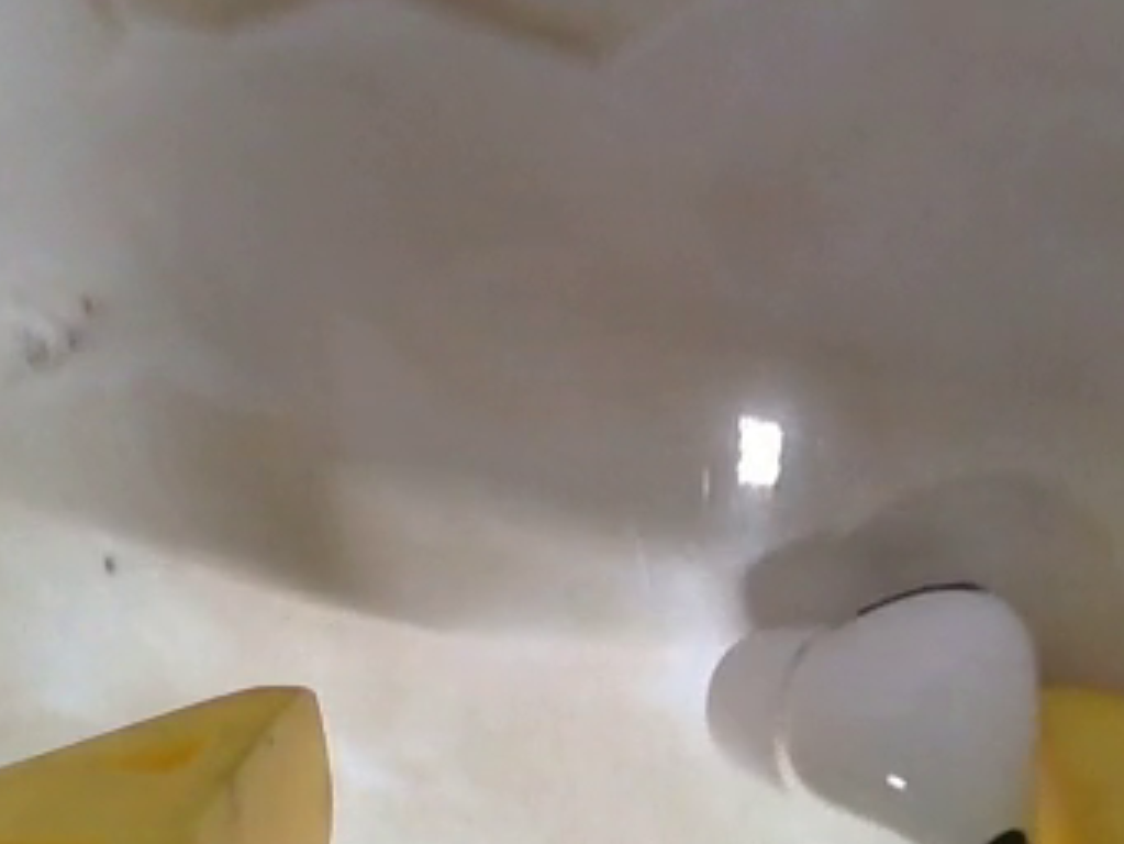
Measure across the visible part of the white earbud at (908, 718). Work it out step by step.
Actual size ≈ 1.7 cm
Edge pixels: (852, 811), (984, 595)
Apparent size = √((984 - 852)² + (811 - 595)²) = 253 px
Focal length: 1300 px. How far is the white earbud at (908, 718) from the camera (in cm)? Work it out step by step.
Distance from the camera = focal length · actual size / apparent size = 1300 · 1.7 / 253 = 8.7 cm
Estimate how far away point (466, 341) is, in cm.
9.3
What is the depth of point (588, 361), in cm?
9.1
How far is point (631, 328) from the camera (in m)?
0.089
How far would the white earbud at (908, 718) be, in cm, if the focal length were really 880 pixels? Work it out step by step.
Distance from the camera = focal length · actual size / apparent size = 880 · 1.7 / 253 = 5.9 cm
